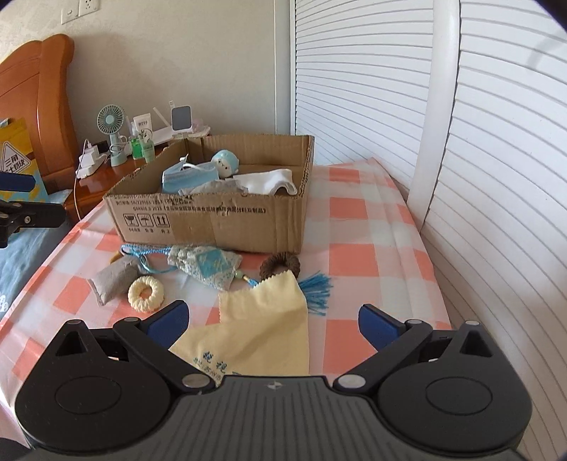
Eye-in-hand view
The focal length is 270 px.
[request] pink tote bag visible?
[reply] No.
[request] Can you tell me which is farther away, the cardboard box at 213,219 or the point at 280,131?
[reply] The point at 280,131.
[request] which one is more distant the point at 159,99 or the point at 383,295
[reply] The point at 159,99.
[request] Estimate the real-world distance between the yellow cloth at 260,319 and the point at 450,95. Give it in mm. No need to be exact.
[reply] Approximately 359 mm.
